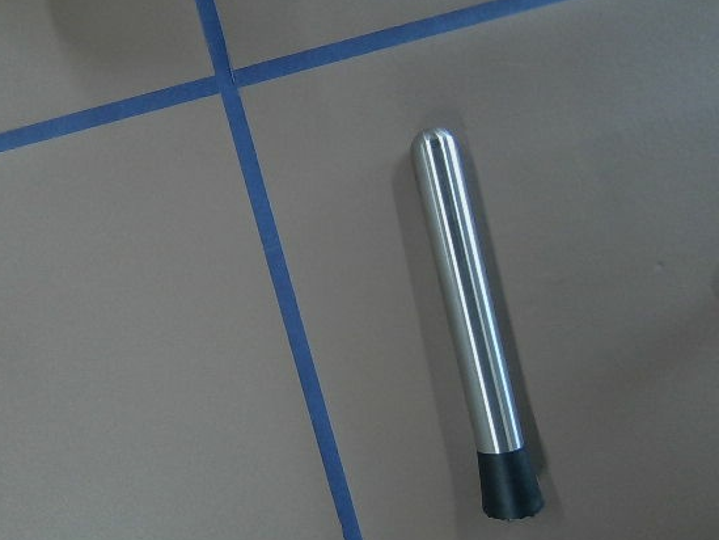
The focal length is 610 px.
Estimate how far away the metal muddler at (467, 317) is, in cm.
32.5
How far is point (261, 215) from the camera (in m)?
0.33
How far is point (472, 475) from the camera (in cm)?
34.4
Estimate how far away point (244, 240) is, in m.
0.33
